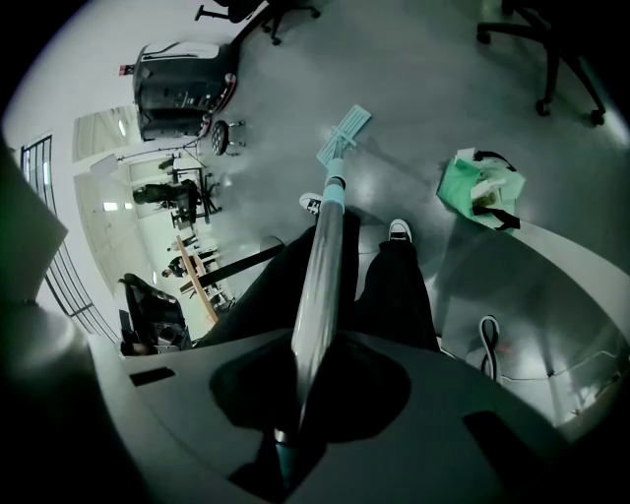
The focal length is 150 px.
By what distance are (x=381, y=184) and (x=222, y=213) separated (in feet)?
7.304

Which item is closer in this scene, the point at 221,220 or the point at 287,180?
the point at 287,180

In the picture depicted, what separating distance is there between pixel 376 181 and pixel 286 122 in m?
0.757

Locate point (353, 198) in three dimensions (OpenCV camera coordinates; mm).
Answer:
(209, -291, 760)

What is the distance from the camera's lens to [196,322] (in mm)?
5074

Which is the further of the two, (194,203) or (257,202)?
(194,203)

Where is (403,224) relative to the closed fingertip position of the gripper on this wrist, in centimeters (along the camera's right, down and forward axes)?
(40.1, -17.5, 49.6)

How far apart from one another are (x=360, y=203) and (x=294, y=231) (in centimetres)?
56.7

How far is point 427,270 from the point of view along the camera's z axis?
63.2 cm

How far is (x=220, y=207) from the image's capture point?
2008mm

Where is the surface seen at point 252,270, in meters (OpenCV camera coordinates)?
(-0.894, 0.257, 2.017)

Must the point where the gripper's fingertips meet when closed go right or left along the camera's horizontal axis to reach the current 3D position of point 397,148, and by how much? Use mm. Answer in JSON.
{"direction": "right", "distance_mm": 377}

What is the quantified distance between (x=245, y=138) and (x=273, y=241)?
1.048m

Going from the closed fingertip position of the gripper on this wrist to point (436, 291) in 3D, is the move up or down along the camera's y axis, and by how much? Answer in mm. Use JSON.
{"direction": "down", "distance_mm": 151}

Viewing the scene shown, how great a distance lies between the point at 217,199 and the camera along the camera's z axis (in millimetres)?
2018

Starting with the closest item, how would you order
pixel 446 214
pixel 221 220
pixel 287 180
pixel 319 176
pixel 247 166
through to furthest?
1. pixel 446 214
2. pixel 319 176
3. pixel 287 180
4. pixel 247 166
5. pixel 221 220

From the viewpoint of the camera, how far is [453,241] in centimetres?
52.2

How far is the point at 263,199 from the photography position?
4.112ft

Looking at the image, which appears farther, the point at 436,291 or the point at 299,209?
the point at 299,209

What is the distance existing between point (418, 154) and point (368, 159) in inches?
9.30

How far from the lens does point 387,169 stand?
605 mm

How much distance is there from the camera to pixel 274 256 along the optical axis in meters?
1.237

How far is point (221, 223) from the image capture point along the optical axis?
2203 mm

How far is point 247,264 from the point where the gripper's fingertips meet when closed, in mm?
1086

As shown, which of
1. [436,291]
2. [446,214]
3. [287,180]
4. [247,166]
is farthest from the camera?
[247,166]

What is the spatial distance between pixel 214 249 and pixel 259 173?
9.390ft

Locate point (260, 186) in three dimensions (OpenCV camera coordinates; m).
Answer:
(-0.490, -0.589, 1.221)
